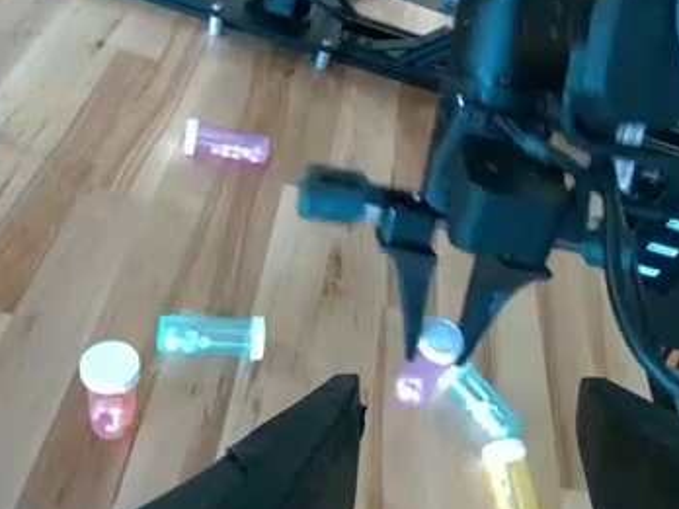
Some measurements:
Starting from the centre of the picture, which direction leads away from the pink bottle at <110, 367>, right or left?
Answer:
right
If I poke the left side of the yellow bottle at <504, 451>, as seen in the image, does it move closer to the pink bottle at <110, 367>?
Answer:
no
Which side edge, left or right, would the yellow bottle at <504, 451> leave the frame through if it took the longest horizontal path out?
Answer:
left
